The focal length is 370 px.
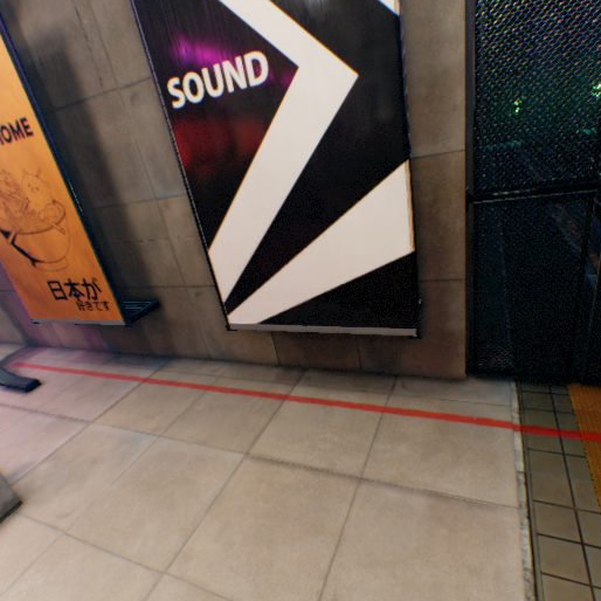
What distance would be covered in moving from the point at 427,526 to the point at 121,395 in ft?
17.8

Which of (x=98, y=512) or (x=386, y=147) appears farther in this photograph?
(x=98, y=512)

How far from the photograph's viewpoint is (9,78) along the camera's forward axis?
5.14 metres

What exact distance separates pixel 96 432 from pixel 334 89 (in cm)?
568

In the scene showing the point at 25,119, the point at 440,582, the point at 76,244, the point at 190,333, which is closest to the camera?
the point at 440,582

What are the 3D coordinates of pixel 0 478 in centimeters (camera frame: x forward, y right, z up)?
(441, -355, -213)

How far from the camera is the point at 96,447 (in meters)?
5.37

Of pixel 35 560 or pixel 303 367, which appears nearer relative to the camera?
pixel 35 560

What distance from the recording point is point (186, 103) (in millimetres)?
4237

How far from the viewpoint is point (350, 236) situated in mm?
4083

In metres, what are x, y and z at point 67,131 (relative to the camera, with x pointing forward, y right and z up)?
(6.26, -3.74, 2.69)

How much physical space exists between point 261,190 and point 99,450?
14.0ft

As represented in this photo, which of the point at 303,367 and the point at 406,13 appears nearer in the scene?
the point at 406,13

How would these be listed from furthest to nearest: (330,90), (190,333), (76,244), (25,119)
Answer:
1. (190,333)
2. (76,244)
3. (25,119)
4. (330,90)

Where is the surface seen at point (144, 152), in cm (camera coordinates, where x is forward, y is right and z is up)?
(581, -234, 220)

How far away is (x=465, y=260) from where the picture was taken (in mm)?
4854

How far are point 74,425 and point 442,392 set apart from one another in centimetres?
573

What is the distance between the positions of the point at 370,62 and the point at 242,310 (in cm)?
318

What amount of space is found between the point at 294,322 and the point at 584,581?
3653mm

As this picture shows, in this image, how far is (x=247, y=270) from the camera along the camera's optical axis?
4846mm

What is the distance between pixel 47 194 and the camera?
5.79m

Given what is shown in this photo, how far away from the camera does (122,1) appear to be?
16.4 ft

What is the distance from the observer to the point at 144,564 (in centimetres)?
354
